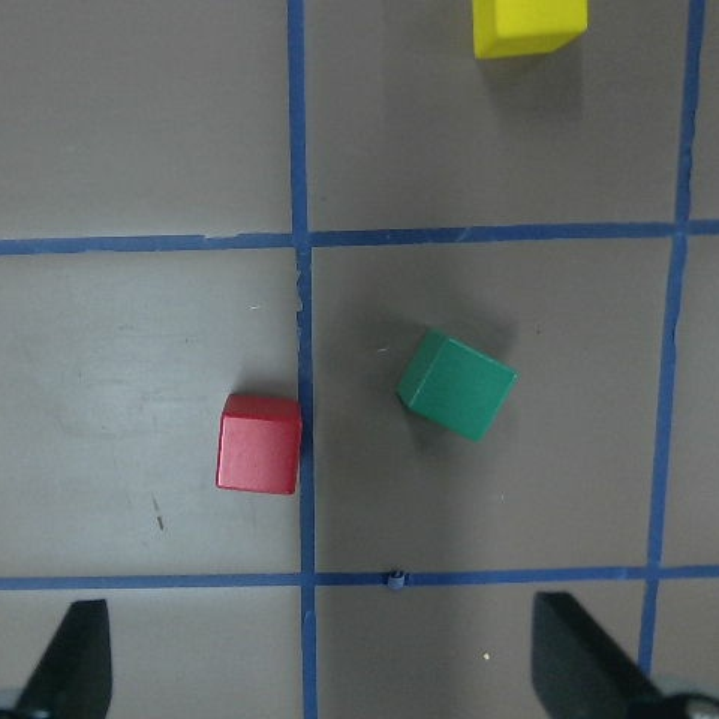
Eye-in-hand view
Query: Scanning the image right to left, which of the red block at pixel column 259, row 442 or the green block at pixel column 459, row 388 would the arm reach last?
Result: the red block
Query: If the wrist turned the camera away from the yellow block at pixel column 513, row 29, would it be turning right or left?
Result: left
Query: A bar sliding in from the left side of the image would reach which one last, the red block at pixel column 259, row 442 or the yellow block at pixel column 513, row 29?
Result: the yellow block
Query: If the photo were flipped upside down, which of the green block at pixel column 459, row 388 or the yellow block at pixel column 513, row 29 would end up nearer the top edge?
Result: the green block
